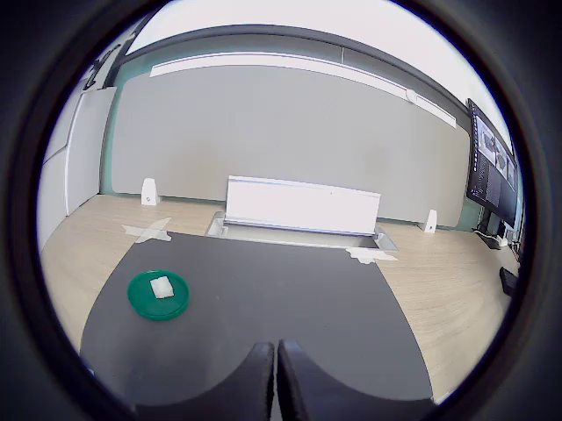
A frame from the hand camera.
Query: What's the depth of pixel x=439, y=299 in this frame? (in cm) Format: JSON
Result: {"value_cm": 28.4}
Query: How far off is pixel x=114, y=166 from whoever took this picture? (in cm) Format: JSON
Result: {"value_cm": 45.0}
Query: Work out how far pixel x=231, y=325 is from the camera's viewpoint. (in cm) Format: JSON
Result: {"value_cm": 22.5}
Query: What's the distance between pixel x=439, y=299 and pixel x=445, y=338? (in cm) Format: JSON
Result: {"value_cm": 9.8}
